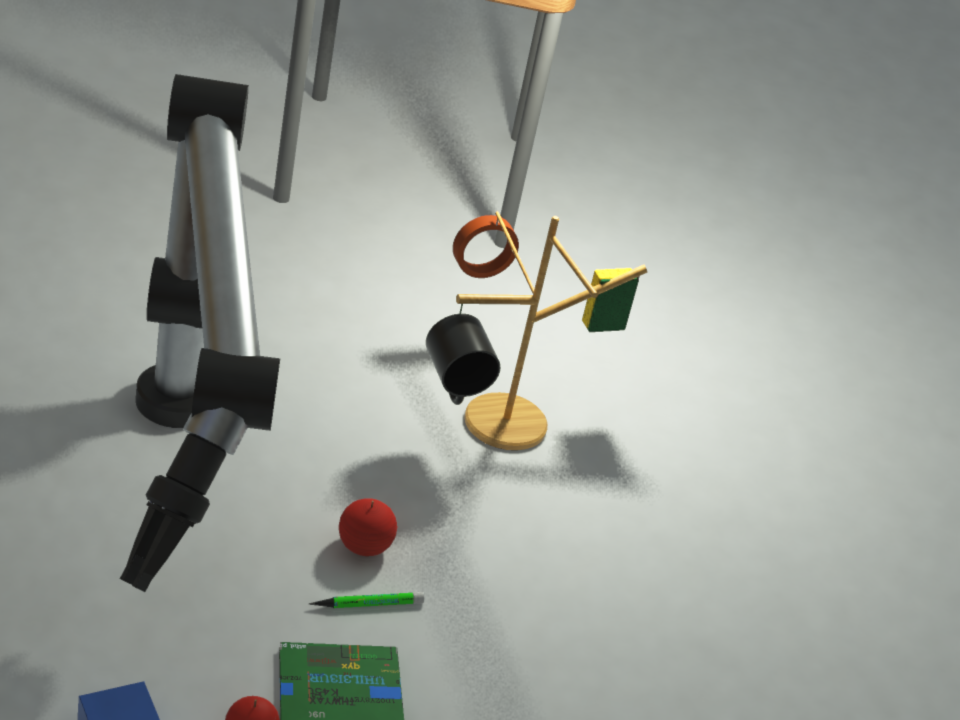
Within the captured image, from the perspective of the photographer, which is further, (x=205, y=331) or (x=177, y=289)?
(x=177, y=289)

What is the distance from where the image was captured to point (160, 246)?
2.612 m

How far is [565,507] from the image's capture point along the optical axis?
2283mm

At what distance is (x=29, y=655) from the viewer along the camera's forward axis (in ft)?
6.243

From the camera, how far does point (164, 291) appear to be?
2155mm

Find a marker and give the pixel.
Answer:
(372, 600)

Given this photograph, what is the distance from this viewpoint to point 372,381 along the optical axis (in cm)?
243.2

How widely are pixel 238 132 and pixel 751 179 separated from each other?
4.364ft

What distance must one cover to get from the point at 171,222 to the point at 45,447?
0.343 m

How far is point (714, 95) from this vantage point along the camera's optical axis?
341.3 cm

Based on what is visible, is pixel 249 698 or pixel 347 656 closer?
pixel 249 698

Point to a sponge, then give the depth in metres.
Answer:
(609, 303), 2.327 metres

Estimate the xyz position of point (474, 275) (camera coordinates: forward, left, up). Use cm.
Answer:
(243.5, 0.8, 12.4)

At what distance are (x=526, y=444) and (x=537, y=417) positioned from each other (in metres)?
0.065

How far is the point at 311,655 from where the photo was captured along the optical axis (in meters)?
1.967

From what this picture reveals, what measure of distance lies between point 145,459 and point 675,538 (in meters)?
0.725

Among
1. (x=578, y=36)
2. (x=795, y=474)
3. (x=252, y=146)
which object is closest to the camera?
(x=795, y=474)

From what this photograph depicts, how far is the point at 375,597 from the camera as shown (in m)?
2.058

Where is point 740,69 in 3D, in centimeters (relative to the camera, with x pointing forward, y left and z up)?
(353.8, -55.6, 62.0)
